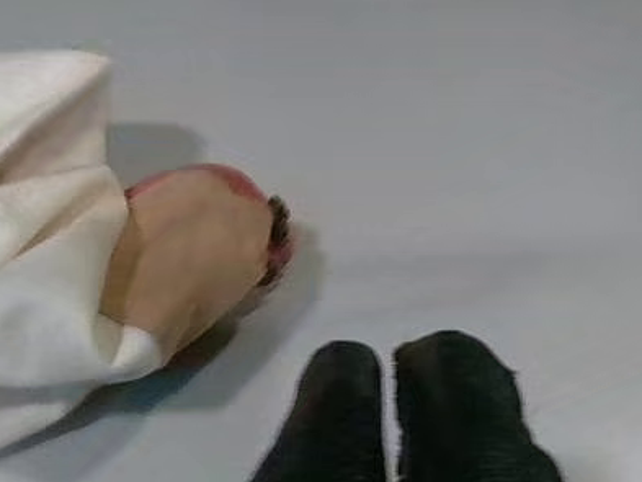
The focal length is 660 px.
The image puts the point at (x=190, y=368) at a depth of 0.219 m.
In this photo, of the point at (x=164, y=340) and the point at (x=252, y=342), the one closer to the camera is the point at (x=164, y=340).
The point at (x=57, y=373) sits 0.175 m from the camera.
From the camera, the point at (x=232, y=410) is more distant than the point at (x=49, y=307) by 0.033 m.
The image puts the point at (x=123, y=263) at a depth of 0.197 m.
